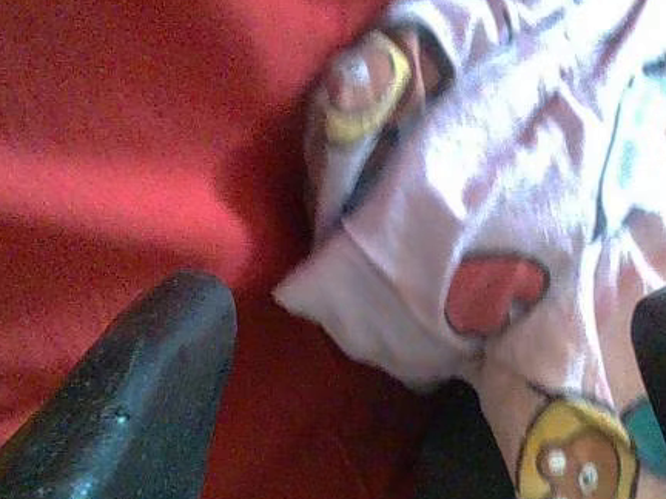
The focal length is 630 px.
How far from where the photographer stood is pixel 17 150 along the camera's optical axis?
176 millimetres

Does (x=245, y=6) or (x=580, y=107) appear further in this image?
(x=580, y=107)

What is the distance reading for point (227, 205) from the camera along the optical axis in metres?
0.28

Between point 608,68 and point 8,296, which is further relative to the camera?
point 608,68

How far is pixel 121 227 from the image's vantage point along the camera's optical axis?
226 mm

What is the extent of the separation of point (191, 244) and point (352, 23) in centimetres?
12.2

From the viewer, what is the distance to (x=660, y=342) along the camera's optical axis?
0.09m

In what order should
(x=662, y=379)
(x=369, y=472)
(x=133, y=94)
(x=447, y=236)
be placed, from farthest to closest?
(x=369, y=472) > (x=447, y=236) > (x=133, y=94) > (x=662, y=379)

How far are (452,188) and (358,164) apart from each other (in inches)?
1.83

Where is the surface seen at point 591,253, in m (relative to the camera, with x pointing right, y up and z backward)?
(0.136, -0.002, -0.317)

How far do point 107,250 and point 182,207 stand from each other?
35 millimetres

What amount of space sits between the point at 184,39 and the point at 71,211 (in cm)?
6.5

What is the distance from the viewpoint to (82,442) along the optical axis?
2.47 inches

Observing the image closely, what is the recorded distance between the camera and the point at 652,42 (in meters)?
0.35

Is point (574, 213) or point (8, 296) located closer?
point (8, 296)

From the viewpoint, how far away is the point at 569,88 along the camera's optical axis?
0.33 metres

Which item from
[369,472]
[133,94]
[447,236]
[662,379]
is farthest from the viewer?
[369,472]

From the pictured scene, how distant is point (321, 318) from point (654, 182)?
0.20 meters

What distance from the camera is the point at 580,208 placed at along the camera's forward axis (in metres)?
0.30

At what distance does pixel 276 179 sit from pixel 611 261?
0.18 metres

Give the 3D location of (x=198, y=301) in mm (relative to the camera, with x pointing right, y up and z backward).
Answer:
(-19, -8, -91)

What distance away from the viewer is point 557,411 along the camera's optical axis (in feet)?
0.98

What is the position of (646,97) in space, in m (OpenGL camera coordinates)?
(0.176, 0.085, -0.335)
